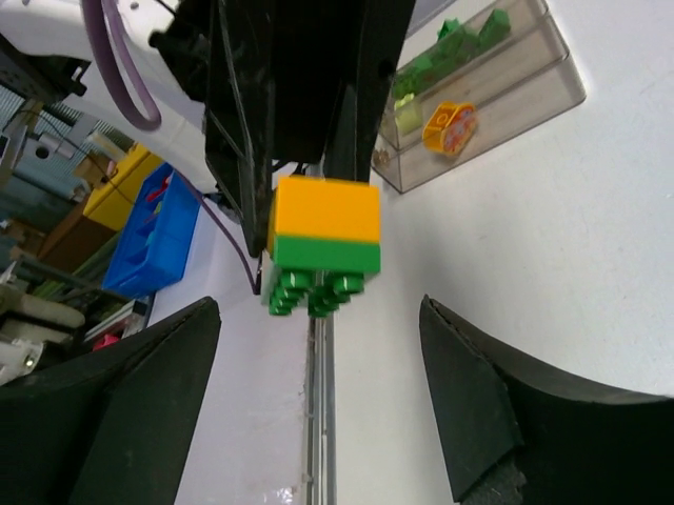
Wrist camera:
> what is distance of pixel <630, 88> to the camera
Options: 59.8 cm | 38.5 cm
38.5 cm
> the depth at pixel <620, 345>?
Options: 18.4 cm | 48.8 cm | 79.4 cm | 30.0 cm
30.0 cm
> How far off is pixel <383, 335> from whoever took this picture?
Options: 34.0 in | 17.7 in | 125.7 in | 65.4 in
17.7 in
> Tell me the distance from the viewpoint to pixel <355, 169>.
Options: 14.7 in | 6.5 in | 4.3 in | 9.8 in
6.5 in
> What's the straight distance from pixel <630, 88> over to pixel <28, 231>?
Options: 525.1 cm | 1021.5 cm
525.1 cm
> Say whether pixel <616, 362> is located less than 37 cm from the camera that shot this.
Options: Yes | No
Yes
